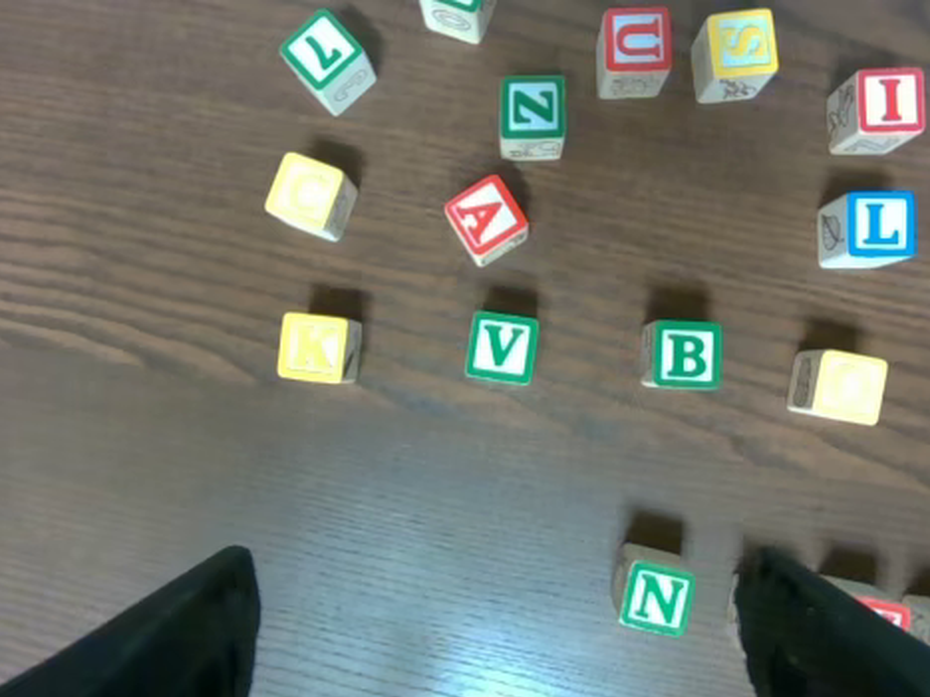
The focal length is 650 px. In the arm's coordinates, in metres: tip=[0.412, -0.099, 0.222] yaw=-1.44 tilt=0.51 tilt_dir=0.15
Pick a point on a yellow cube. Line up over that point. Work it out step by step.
Yellow cube: pixel (839, 378)
Where the gripper would land: (495, 448)
Gap right in the image ≈ 0.154 m
Gap up in the image ≈ 0.035 m
Image right, in the arm's axes = (cos(yaw), sin(yaw)) = (cos(-1.44), sin(-1.44)) = (0.130, -0.991)
Image up, in the arm's axes = (-sin(yaw), cos(yaw)) = (0.991, 0.130)
Move = gap right × image right + gap up × image up = 0.154 × (0.130, -0.991) + 0.035 × (0.991, 0.130) = (0.055, -0.148) m
Goal = tip + move = (0.412, -0.099) + (0.055, -0.148) = (0.467, -0.247) m
Length of the move = √(0.055² + (-0.148)²) = 0.158 m
Already lined up (within 0.02 m)? 0.158 ≥ 0.02, so no
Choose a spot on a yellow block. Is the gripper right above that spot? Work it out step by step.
Yellow block: pixel (314, 334)
Where the gripper would land: (495, 448)
Gap right in the image ≈ -0.084 m
Gap up in the image ≈ 0.053 m
Image right, in the arm's axes = (cos(yaw), sin(yaw)) = (cos(-1.44), sin(-1.44)) = (0.130, -0.991)
Image up, in the arm's axes = (-sin(yaw), cos(yaw)) = (0.991, 0.130)
Move = gap right × image right + gap up × image up = -0.084 × (0.130, -0.991) + 0.053 × (0.991, 0.130) = (0.042, 0.090) m
Goal = tip + move = (0.412, -0.099) + (0.042, 0.090) = (0.454, -0.009) m
Length of the move = √(0.042² + 0.090²) = 0.099 m
Lined up (within 0.02 m)? 0.099 ≥ 0.02, so no
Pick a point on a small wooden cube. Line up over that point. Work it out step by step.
Small wooden cube: pixel (875, 108)
Where the gripper would land: (495, 448)
Gap right in the image ≈ 0.171 m
Gap up in the image ≈ 0.158 m
Image right, in the arm's axes = (cos(yaw), sin(yaw)) = (cos(-1.44), sin(-1.44)) = (0.130, -0.991)
Image up, in the arm's axes = (-sin(yaw), cos(yaw)) = (0.991, 0.130)
Move = gap right × image right + gap up × image up = 0.171 × (0.130, -0.991) + 0.158 × (0.991, 0.130) = (0.179, -0.149) m
Goal = tip + move = (0.412, -0.099) + (0.179, -0.149) = (0.591, -0.248) m
Length of the move = √(0.179² + (-0.149)²) = 0.233 m
Already lined up (within 0.02 m)? 0.233 ≥ 0.02, so no
